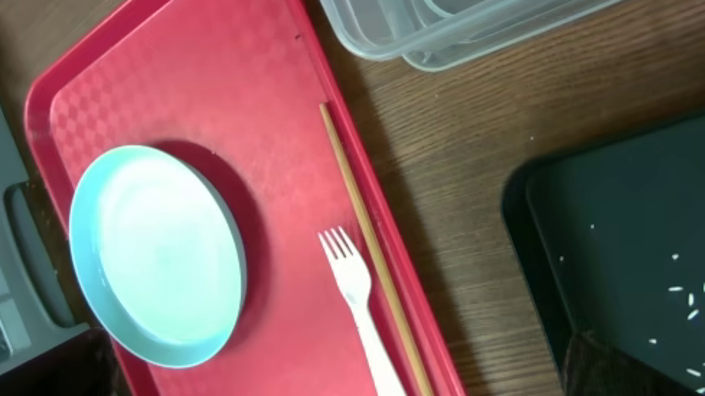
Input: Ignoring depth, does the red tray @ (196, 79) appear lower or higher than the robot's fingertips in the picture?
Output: higher
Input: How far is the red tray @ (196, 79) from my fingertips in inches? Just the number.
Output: 12
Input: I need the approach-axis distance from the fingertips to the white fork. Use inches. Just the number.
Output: 8
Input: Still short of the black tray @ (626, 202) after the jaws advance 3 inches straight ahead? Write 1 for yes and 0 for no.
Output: 1
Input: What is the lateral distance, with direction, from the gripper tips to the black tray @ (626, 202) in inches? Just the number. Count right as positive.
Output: +6
